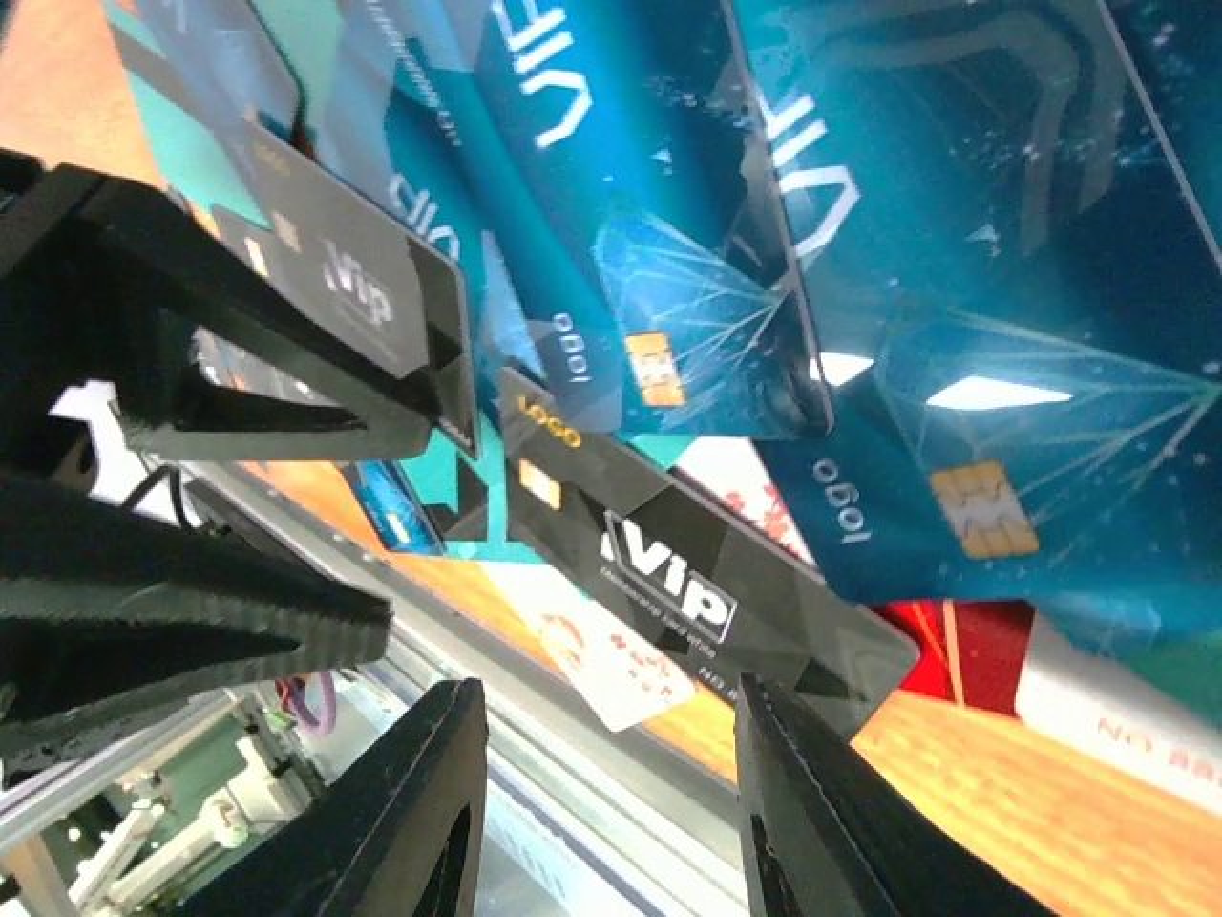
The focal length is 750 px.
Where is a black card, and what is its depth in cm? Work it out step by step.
Location: (718, 597)
Edges: (504, 446), (875, 708)
Apparent span = sqrt((875 - 504)^2 + (708 - 446)^2) = 454 px
Real span ≈ 8.7 cm
Depth = focal length * real span / apparent span = 750 * 8.7 / 454 = 14.4 cm
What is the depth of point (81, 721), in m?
0.132
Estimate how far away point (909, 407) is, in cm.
8.2
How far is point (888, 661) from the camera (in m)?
0.112
